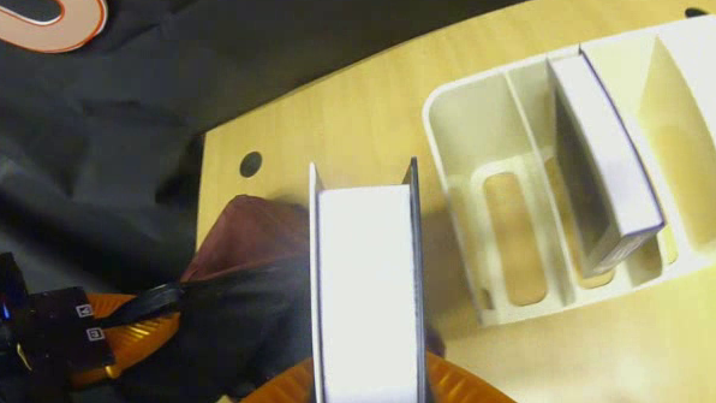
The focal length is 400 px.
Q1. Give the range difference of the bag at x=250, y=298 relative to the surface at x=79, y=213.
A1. Around -30.7 cm

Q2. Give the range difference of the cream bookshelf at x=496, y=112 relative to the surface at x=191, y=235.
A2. Around -44.6 cm

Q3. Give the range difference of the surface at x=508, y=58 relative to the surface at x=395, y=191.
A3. Around 39.9 cm

